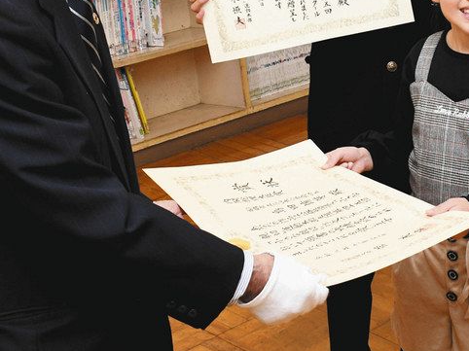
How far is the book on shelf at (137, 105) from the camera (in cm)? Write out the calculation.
Opposite edges: (126, 68), (147, 132)
Actual span ~ 30.1 cm
Span in the image = sqrt((147 - 126)**2 + (132 - 68)**2) = 67 px
Focal length ~ 940 px
Distance from the camera = focal length * actual span / span in the image = 940 * 30.1 / 67 = 422.3 cm
